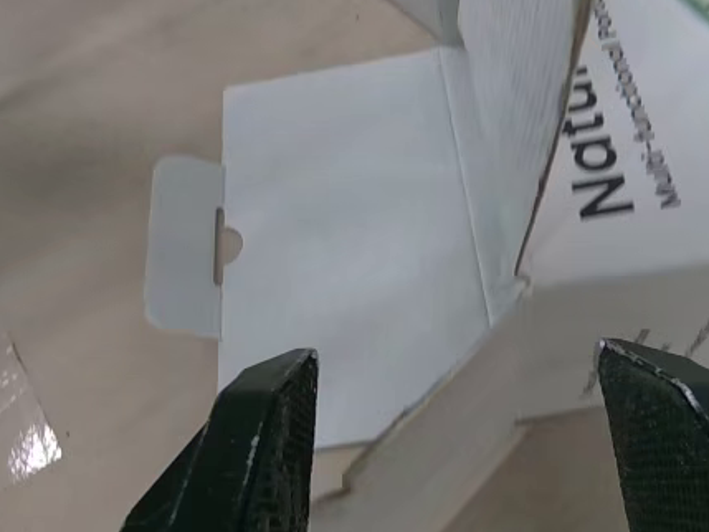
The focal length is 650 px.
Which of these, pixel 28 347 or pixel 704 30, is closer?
pixel 704 30

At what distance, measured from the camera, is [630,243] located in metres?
0.101

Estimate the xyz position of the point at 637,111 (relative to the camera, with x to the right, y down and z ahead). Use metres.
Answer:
(0.051, -0.028, 0.115)

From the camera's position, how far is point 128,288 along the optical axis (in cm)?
21.9

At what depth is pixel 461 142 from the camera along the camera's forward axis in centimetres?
21.9

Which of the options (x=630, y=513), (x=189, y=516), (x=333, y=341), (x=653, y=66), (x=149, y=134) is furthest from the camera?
(x=149, y=134)

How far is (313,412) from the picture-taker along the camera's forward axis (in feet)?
0.335

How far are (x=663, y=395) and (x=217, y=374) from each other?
5.61 inches

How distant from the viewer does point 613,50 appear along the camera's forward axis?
124mm

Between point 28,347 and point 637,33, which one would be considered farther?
point 28,347

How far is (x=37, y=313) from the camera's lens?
0.728 ft

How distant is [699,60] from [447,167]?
0.103 metres

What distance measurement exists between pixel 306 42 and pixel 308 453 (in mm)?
200

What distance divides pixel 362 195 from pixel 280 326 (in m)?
0.052

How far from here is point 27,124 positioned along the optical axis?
0.878 feet

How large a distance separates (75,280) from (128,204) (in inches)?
1.26

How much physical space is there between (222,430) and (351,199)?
0.151 metres

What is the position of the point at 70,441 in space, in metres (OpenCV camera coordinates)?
(-0.085, 0.053, 0.197)

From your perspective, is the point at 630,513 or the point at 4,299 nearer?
the point at 630,513

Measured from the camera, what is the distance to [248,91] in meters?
0.250

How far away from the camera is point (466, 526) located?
0.162 meters

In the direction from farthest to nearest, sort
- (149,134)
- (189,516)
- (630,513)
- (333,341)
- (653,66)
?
1. (149,134)
2. (333,341)
3. (653,66)
4. (630,513)
5. (189,516)

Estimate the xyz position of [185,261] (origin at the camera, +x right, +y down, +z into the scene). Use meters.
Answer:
(-0.055, -0.001, 0.219)
